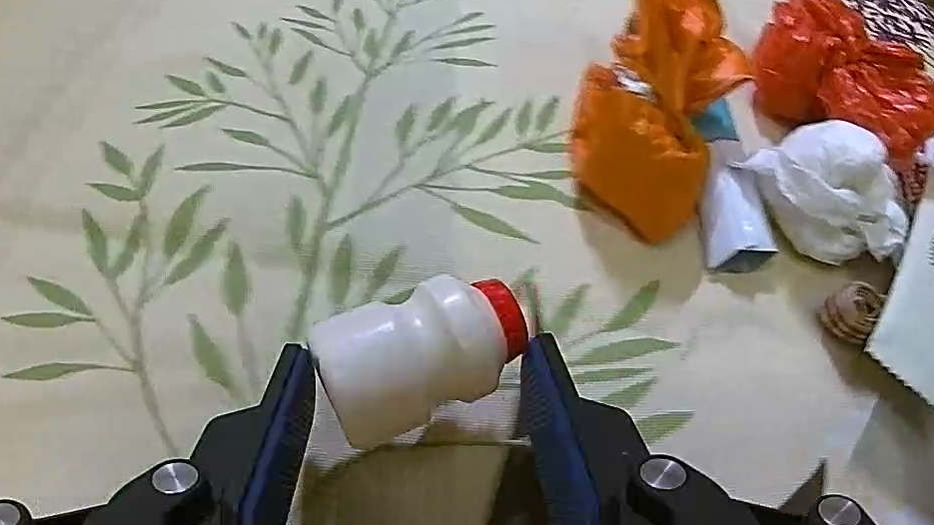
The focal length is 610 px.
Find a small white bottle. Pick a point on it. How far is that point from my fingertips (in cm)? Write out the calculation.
Where the fingertips would meet: pixel (414, 368), depth ≈ 13.1 cm
Small white bottle: pixel (419, 360), depth ≈ 10.7 cm
Forward = object depth - fingertip depth = 10.7 - 13.1 = -2.4 cm
Right of the fingertips ≈ 0.1 cm
Down from the fingertips ≈ -0.8 cm
Distance = √(forward² + right² + down²) = √((-2.4)² + 0.1² + (-0.8)²) = 2.5 cm
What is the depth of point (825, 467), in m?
0.119
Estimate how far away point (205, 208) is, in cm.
17.9
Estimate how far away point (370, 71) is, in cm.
22.3
